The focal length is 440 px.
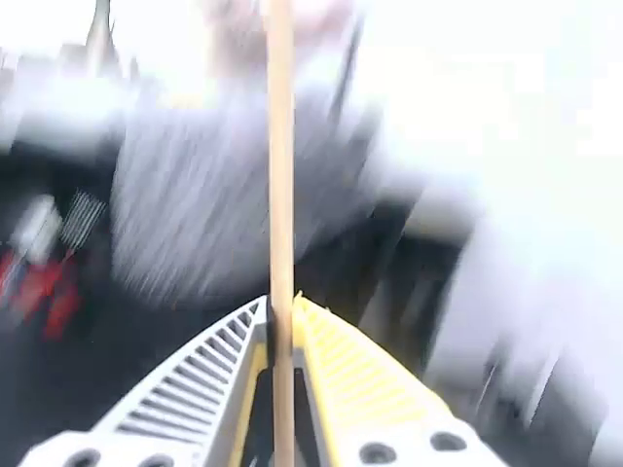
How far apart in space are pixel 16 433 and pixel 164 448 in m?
0.51

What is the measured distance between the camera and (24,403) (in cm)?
49.8

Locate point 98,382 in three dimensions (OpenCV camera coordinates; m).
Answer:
(-0.245, 0.188, 0.540)

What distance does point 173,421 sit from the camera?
0.08 metres

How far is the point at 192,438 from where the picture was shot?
0.08m

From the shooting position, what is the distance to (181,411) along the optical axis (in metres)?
0.08

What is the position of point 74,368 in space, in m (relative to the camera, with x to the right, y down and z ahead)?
(-0.282, 0.175, 0.553)

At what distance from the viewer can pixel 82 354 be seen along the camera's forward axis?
0.56 m

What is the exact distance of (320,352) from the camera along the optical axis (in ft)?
0.34

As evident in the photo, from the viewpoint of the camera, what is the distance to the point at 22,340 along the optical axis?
0.57 m

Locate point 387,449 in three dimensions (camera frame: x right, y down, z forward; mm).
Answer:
(14, 36, 72)

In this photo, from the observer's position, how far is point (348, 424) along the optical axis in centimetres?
8.2

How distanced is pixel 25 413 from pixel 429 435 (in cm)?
55.0

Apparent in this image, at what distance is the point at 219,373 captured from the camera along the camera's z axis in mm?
93

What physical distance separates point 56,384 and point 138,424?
0.55 metres
